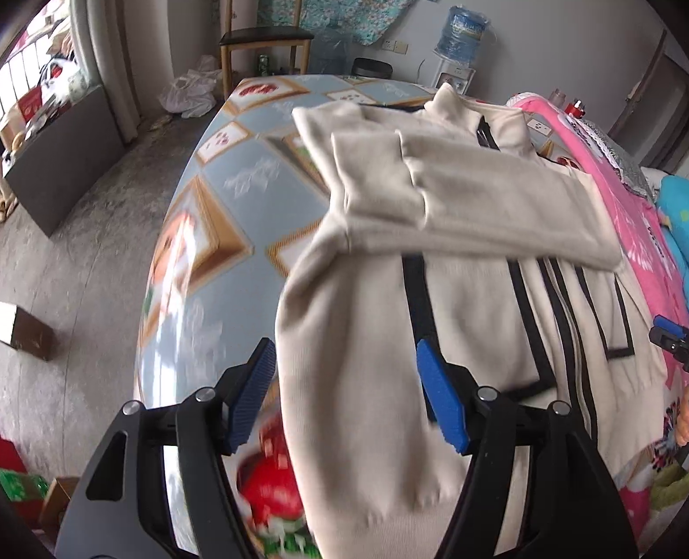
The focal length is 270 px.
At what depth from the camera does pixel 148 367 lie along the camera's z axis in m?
0.152

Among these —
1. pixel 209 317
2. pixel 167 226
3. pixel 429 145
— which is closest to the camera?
pixel 209 317

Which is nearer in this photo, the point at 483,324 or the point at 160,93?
the point at 483,324

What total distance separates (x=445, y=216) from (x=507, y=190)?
0.449 feet

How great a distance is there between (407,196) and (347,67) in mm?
1669

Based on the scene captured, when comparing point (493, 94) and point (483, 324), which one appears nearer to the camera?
point (483, 324)

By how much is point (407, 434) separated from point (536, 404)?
0.348 ft

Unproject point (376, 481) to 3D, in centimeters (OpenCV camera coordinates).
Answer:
(1.7, 10.9, 11.6)

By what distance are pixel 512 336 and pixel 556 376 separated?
6.1cm

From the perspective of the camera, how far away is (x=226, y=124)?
28.5 centimetres

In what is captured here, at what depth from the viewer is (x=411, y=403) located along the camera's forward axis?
14.8 cm

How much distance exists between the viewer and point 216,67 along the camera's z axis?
1063 millimetres

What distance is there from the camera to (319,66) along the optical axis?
1.285 meters

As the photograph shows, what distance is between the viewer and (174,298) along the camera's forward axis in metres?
0.171

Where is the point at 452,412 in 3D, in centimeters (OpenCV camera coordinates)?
(3.3, 4.0, 7.0)

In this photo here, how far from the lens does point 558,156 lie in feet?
1.258

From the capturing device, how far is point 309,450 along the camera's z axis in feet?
0.398

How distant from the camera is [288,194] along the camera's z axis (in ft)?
0.735

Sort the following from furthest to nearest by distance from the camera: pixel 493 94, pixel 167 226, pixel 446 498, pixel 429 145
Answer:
pixel 493 94, pixel 429 145, pixel 167 226, pixel 446 498

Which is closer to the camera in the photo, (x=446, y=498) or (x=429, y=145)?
(x=446, y=498)

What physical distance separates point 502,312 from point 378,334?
4.17 inches

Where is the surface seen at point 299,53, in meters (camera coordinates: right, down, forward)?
(-0.286, -1.413, 1.243)

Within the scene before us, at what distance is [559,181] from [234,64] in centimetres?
170.0
